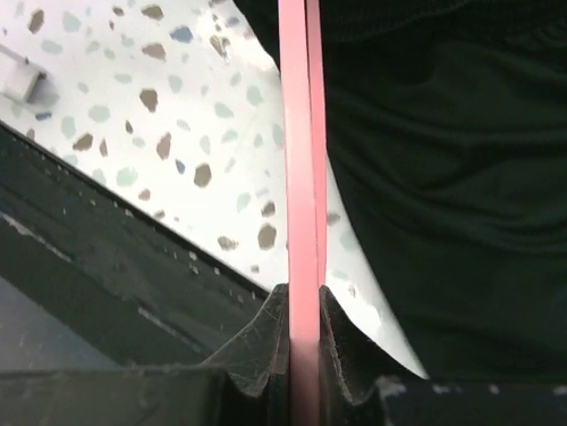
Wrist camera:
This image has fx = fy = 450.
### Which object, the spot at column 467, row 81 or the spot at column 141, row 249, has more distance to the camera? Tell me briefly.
the spot at column 141, row 249

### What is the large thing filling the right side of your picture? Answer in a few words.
A piece of dark fabric

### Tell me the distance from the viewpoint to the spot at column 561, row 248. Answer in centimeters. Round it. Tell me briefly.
The depth is 27 centimeters.

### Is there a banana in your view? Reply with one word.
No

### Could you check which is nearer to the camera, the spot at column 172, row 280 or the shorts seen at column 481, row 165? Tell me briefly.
Going with the shorts seen at column 481, row 165.

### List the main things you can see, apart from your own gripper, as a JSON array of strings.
["pink strip", "dark cloth", "speckled white surface", "small white object"]

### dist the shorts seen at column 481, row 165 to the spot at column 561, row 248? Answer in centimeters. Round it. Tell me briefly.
Around 7 centimeters.

